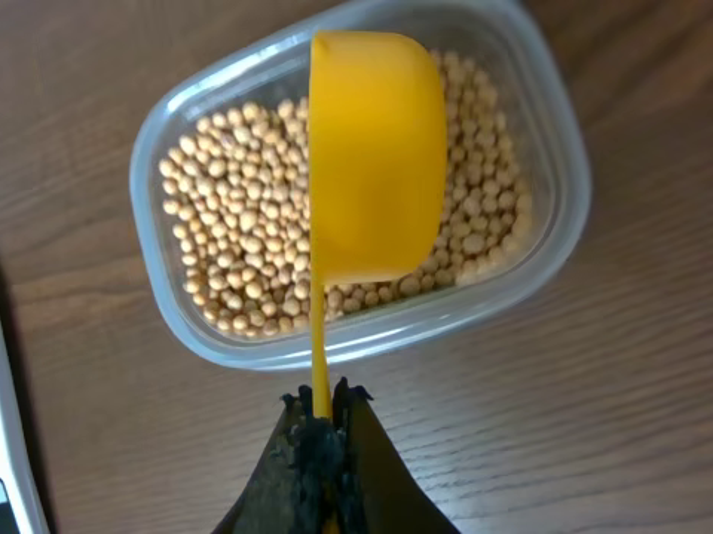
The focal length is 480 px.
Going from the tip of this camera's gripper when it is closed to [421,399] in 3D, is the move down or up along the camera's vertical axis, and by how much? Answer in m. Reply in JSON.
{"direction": "down", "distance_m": 0.029}

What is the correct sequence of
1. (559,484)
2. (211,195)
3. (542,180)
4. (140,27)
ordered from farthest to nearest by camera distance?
(140,27) > (559,484) > (211,195) > (542,180)

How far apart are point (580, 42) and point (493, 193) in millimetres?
94

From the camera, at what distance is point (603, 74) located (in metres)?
0.224

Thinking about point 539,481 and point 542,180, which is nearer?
point 542,180

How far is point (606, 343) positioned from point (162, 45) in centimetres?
27.8

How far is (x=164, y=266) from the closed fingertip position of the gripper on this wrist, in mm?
116

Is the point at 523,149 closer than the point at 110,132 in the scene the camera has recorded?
Yes

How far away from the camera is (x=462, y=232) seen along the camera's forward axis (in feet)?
0.633

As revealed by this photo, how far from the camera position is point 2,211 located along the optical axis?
28.7 cm

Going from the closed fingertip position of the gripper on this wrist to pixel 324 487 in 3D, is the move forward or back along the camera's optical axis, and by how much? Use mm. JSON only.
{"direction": "back", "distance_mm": 28}

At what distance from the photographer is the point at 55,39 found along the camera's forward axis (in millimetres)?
285

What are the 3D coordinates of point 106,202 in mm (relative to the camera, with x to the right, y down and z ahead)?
(-148, -38, 272)

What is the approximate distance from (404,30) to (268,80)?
0.179 ft

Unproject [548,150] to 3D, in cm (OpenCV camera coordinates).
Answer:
(6.2, -3.8, 16.1)

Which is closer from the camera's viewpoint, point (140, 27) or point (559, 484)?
point (559, 484)

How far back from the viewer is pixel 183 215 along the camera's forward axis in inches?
7.52

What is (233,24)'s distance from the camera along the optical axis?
26.1cm

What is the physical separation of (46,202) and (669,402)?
1.124ft

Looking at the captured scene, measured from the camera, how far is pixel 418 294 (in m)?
0.187

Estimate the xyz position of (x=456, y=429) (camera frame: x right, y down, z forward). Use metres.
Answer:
(0.046, 0.076, 0.229)

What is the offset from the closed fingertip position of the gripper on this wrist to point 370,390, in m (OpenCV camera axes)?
(0.015, 0.026, 0.143)

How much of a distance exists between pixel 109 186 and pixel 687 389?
1.002 ft

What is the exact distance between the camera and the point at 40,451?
274 mm

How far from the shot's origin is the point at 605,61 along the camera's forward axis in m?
0.224

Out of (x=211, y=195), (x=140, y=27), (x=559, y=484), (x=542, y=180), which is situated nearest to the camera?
(x=542, y=180)

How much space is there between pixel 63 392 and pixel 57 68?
20.0cm
